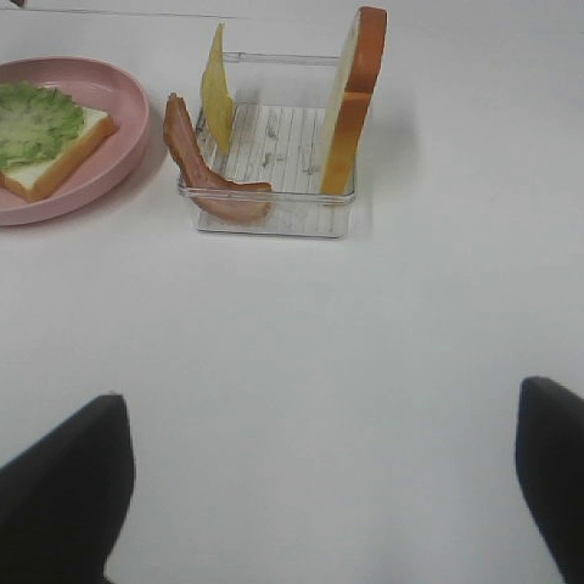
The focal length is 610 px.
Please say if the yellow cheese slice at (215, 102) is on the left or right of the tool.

Left, as far as I can tell.

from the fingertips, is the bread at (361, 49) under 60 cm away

Yes.

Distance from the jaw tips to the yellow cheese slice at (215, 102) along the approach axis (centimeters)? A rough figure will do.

That'd be 44 cm.

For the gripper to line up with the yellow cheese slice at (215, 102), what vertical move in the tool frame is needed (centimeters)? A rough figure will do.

The yellow cheese slice at (215, 102) is 2 cm up.

